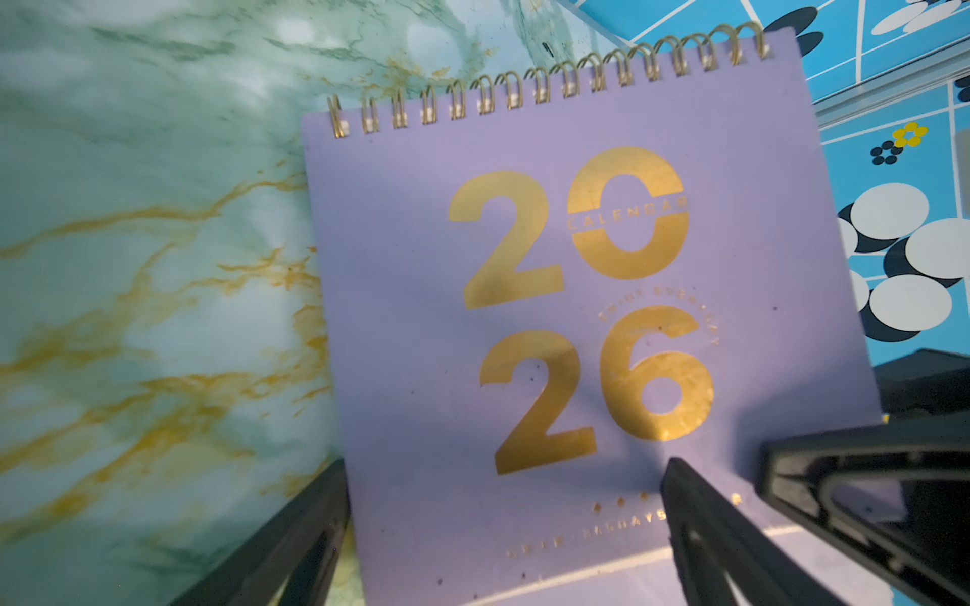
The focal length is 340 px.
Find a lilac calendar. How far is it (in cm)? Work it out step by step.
Pixel: (591, 306)
Edge pixels: (332, 364), (848, 272)
Size in the image = sqrt((848 - 332)^2 + (364 - 272)^2) = 524 px
Real size: about 15.2 cm
Depth = focal length * real size / size in the image = 340 * 15.2 / 524 = 9.9 cm
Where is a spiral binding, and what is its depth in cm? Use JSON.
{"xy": [513, 87], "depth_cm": 10.2}
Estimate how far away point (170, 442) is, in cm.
7.9
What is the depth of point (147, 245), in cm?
8.2
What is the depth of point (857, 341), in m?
0.100
